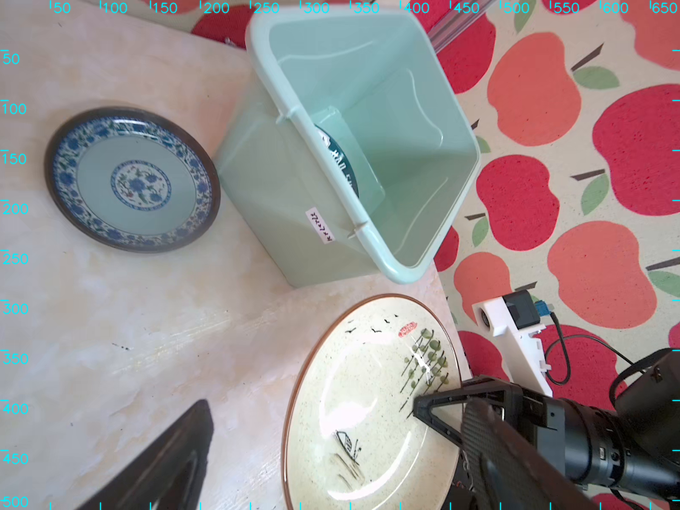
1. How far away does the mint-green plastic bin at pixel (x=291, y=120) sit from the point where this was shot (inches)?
Close to 9.1in.
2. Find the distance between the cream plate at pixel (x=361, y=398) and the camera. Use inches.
Somewhere near 9.1in.
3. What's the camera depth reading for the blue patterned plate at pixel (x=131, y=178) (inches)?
11.9in from the camera.
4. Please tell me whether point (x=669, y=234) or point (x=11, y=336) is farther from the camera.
Point (x=669, y=234), it's more distant.
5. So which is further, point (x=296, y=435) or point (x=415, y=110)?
Point (x=415, y=110) sits farther back.
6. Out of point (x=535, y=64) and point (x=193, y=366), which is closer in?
That would be point (x=193, y=366).
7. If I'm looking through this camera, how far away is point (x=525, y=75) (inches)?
It's about 21.0in away.
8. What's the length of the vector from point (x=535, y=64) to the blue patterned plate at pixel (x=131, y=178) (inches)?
I get 26.4in.
